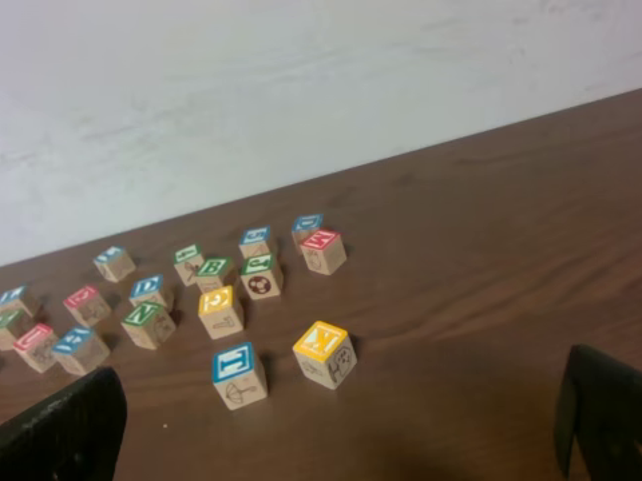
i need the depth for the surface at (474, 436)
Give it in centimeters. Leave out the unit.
24.7
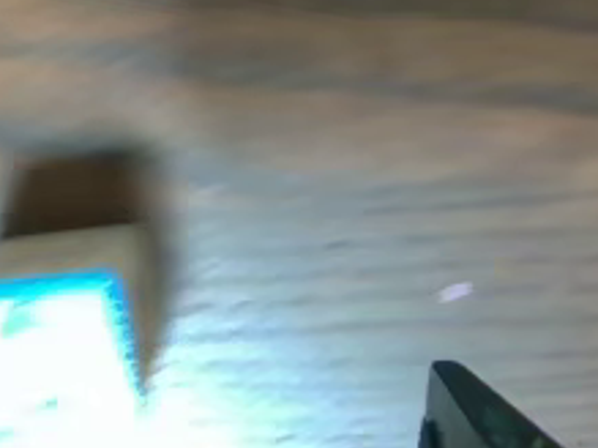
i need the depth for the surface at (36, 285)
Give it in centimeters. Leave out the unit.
13.5
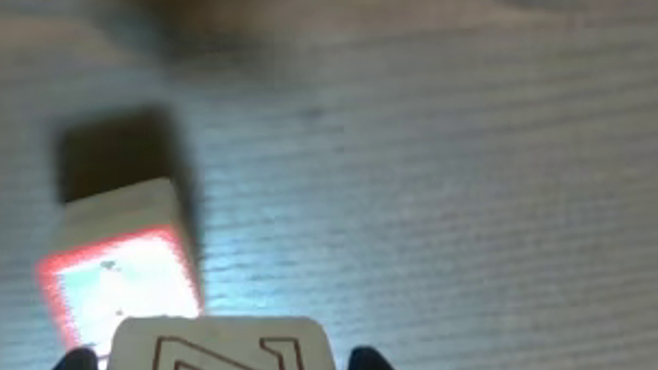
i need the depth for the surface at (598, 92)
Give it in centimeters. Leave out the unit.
18.4
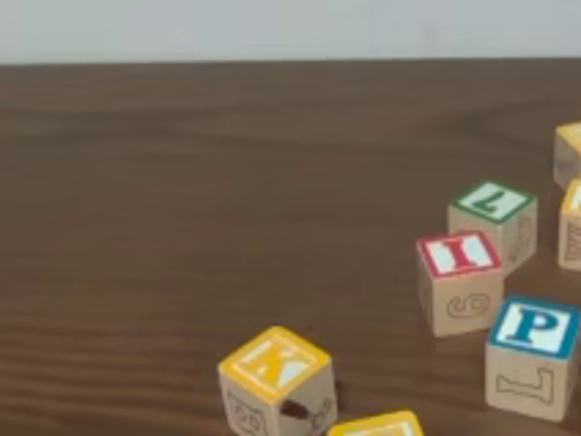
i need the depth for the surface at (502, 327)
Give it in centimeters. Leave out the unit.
32.0
